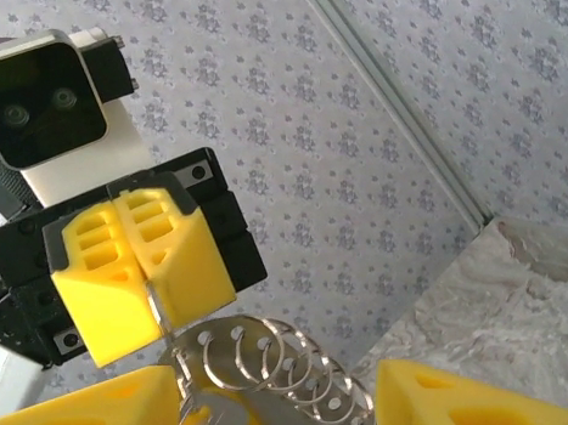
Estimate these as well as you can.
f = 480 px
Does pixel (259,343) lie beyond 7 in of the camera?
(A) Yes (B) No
B
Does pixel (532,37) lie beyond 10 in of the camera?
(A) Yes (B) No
A
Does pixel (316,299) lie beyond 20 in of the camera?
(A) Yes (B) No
A
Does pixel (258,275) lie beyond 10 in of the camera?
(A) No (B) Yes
A
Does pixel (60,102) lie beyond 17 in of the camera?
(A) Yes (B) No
B
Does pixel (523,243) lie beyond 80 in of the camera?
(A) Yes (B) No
B
